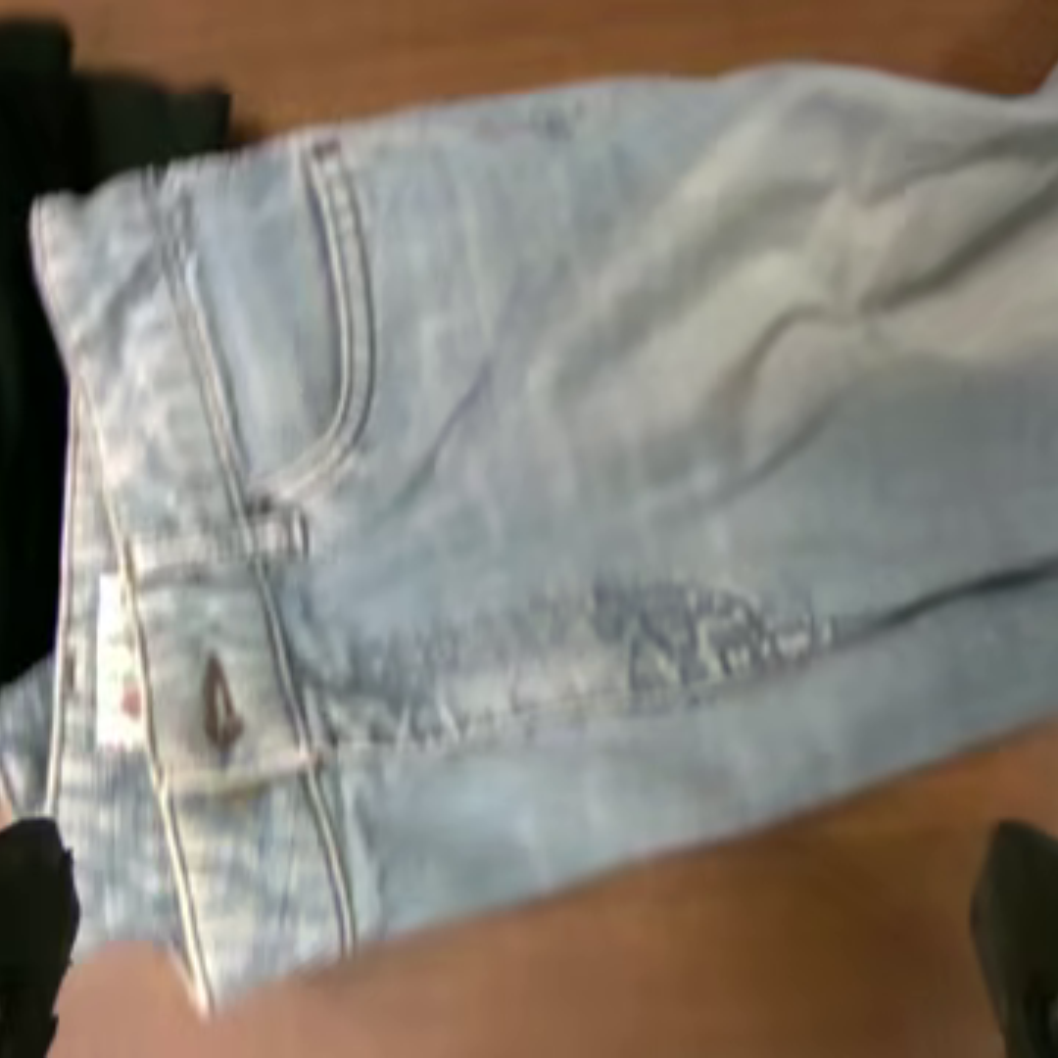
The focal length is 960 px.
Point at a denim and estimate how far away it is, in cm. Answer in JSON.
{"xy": [700, 436], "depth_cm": 28.4}
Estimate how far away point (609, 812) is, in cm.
26.5
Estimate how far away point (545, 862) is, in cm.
26.5
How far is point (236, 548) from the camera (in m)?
0.278
